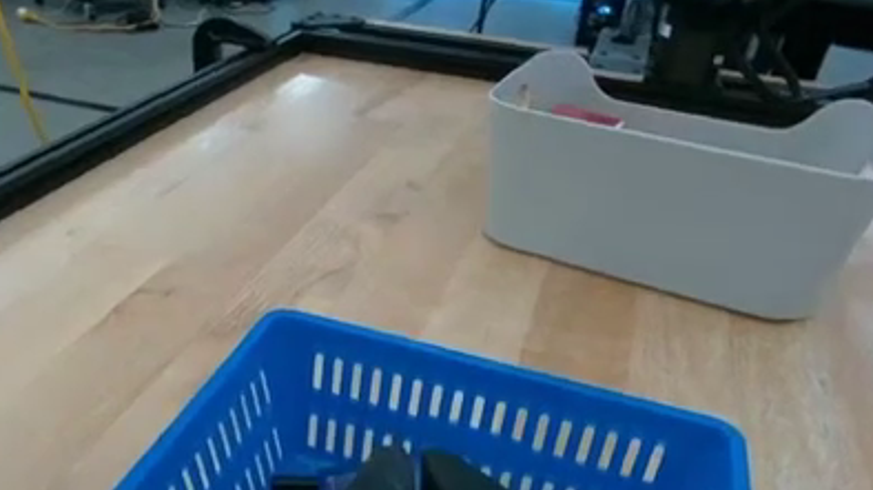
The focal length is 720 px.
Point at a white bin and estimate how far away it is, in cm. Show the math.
Position in the image: (716, 209)
Edges: (493, 154), (871, 219)
Apparent span = √((871 - 493)² + (219 - 154)²) = 384 px
True span ≈ 17.7 cm
Depth = focal length × true span / apparent span = 720 × 17.7 / 384 = 33.2 cm
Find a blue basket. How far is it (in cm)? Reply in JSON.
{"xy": [628, 464], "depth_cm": 24.3}
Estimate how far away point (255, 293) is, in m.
0.376
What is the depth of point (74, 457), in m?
0.277
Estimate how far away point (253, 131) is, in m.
0.563
